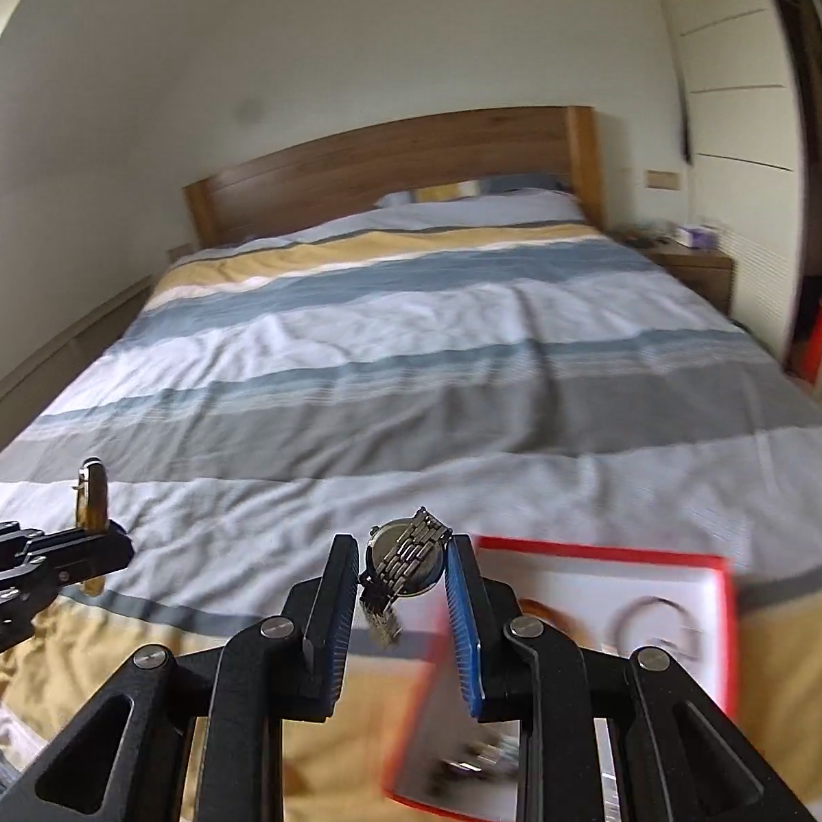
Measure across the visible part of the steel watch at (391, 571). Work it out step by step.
Physical size ≈ 3.4 cm
Edge pixels: (363, 611), (433, 515)
Apparent size = √((433 - 363)² + (611 - 515)²) = 119 px
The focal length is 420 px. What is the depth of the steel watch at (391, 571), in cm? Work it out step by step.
Depth = focal length × physical size / apparent size = 420 × 3.4 / 119 = 12.0 cm
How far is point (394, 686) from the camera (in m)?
0.266
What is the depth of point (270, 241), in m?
1.454
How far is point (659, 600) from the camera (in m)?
0.264
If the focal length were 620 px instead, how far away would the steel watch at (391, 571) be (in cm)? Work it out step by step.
Depth = focal length × physical size / apparent size = 620 × 3.4 / 119 = 17.7 cm
